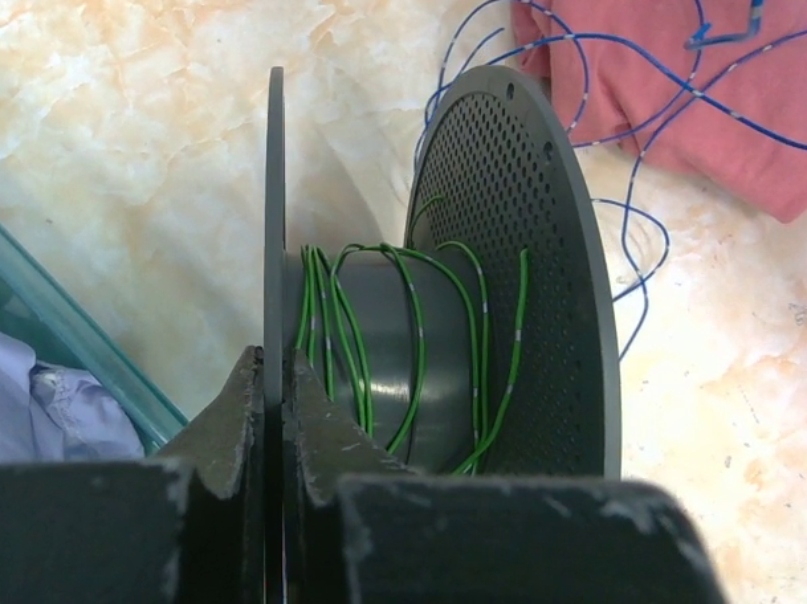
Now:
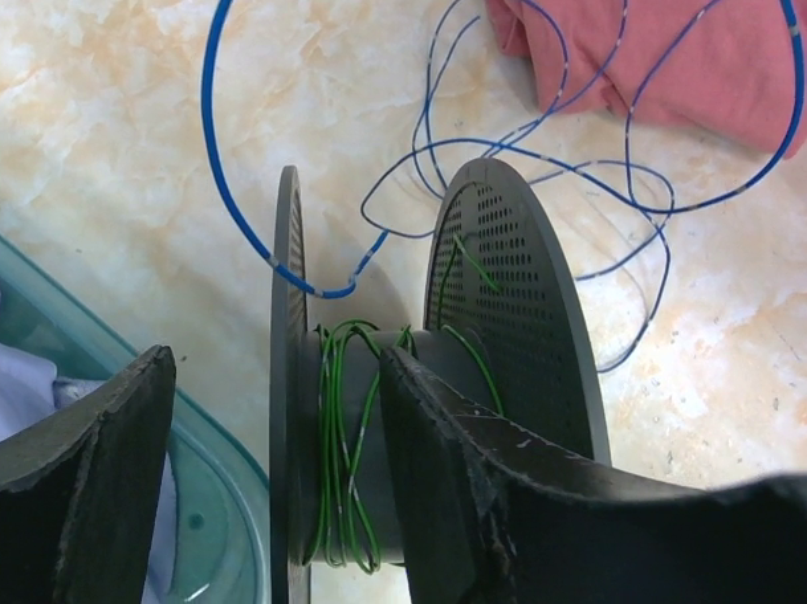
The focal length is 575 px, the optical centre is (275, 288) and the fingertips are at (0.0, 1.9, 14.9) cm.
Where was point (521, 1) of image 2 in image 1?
[550, 18]
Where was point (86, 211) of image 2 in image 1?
[61, 178]
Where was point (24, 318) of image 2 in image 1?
out of view
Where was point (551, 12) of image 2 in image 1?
[580, 36]
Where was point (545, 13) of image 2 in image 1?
[573, 36]
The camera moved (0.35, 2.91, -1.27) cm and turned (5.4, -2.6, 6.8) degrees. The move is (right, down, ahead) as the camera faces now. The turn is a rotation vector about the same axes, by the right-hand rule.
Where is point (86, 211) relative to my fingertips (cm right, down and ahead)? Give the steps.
Same point in image 1: (61, 178)
Lens distortion: small
Without the rotation = (61, 178) rotated by (-5.4, 2.6, -6.8) degrees = (84, 258)
Disparity in y = 258 - 211 = 47 px
Pixels from centre = 258 - 288 = -30 px
Depth = (focal length × move down - pixels from centre × move ahead) / disparity = (575 × 2.91 - (-30) × (-1.27)) / 47 = (1673.25 - 38.1) / 47 = 1635.15 / 47 = 34.8 cm
Right of the camera = (x - centre x) × depth / focal length = (86 - 275) × 34.8 / 575 = -11.4 cm
Down from the camera = (y - centre y) × depth / focal length = (211 - 288) × 34.8 / 575 = -4.7 cm
From the fingertips = (right, down, depth) - fingertips = (-11.4, -4.7, 34.8) - (0.0, 1.9, 14.9) = (-11.4, -6.6, 19.9) cm
Between the fingers? no
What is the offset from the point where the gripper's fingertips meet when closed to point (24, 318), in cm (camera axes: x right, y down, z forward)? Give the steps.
Same point in image 1: out of view, so can't triangulate
Depth ≈ 32.0 cm
Right of the camera = (x - centre x) × depth / focal length = (24 - 275) × 32.0 / 575 = -14.0 cm
Down from the camera = (y - centre y) × depth / focal length = (318 - 288) × 32.0 / 575 = 1.7 cm
From the fingertips = (right, down, depth) - fingertips = (-14.0, 1.7, 32.0) - (0.0, 1.9, 14.9) = (-14.0, -0.2, 17.1) cm
Between the fingers? no
